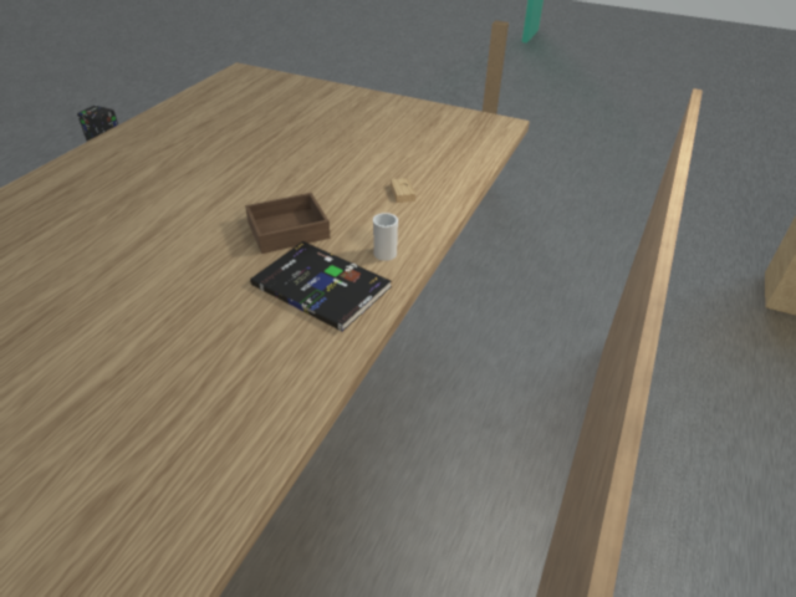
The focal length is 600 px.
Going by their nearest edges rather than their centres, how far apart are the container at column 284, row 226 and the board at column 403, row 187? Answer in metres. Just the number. 0.171
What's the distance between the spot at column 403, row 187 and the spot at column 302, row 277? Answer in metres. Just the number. 0.358
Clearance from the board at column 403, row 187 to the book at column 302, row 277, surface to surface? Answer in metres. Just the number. 0.233
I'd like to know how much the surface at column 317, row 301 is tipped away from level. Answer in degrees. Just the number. 0
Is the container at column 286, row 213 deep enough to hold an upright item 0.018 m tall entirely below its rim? Yes.
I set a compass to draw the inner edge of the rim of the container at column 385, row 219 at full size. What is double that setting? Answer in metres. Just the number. 0.039
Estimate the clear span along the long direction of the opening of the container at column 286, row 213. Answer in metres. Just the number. 0.123
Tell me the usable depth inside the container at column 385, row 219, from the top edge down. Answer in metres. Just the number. 0.070
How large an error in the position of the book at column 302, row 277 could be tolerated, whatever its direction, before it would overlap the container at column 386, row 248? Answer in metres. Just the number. 0.051
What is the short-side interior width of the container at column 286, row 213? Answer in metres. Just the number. 0.101
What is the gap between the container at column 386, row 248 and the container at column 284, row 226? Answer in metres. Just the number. 0.095
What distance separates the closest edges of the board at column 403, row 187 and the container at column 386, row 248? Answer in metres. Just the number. 0.159
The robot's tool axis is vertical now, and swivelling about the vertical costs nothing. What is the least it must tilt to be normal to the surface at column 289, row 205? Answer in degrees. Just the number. 88
